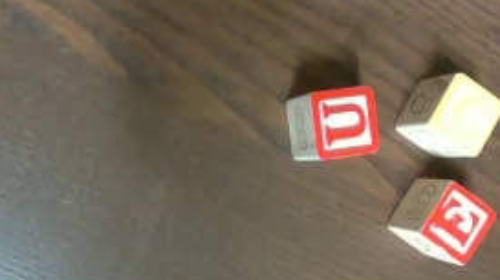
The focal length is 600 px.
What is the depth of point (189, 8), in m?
0.28
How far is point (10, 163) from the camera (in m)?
0.27
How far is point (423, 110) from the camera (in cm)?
28.2
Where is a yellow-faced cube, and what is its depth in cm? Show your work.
Location: (455, 108)
Edges: (415, 94), (486, 139)
Span in the image = sqrt((486 - 415)^2 + (139 - 94)^2) = 84 px
Real span: about 3.9 cm
Distance = focal length * real span / span in the image = 600 * 3.9 / 84 = 27.9 cm
